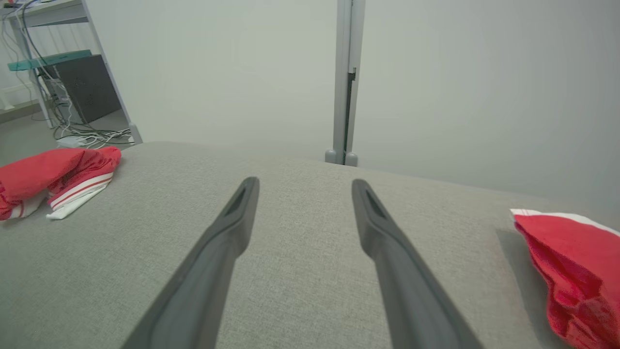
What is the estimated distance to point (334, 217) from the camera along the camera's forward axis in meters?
0.33

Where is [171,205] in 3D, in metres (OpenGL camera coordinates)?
(-0.209, -0.053, -0.362)

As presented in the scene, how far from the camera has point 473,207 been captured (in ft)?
1.14

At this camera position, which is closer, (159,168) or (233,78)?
(159,168)

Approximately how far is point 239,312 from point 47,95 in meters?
2.46

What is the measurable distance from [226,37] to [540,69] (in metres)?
0.81

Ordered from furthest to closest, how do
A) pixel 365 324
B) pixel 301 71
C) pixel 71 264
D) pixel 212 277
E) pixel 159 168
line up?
pixel 301 71
pixel 159 168
pixel 71 264
pixel 365 324
pixel 212 277

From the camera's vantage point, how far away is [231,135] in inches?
35.58

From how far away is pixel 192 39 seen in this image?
0.75 metres

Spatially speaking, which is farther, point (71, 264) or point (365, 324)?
point (71, 264)

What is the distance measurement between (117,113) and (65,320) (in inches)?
90.83

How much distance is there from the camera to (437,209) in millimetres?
343

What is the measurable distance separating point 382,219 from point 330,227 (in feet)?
0.77

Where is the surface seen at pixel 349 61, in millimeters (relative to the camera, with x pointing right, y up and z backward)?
(116, 294, -630)

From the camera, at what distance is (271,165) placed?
471mm

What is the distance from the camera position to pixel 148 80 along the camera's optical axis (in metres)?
0.91

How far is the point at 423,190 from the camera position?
390 millimetres

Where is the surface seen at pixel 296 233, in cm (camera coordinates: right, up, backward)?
(-1.4, -8.0, -30.2)

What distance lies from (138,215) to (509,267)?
488 mm

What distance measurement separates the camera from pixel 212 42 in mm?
736

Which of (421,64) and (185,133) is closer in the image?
(421,64)

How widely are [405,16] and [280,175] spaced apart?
463mm

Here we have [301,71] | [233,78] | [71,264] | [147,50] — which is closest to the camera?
[71,264]
